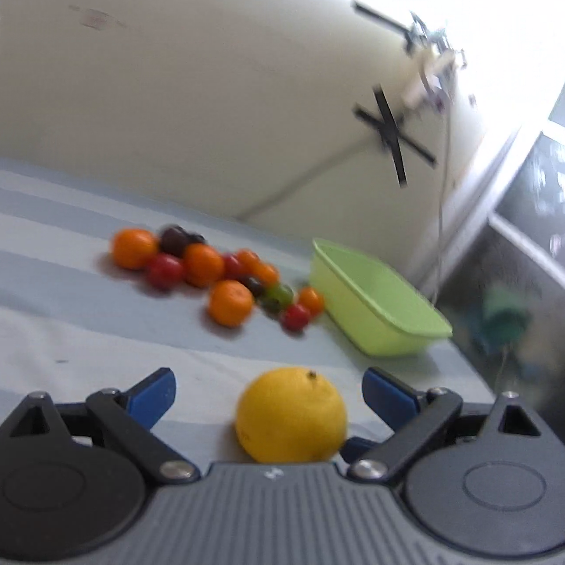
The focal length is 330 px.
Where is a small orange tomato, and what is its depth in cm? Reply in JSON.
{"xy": [310, 298], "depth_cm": 33.9}
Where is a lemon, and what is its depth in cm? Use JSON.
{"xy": [291, 415], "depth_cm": 13.5}
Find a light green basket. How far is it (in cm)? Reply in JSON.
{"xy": [344, 282], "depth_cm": 33.0}
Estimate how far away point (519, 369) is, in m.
0.526
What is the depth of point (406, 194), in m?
0.621
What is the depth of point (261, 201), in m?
0.536
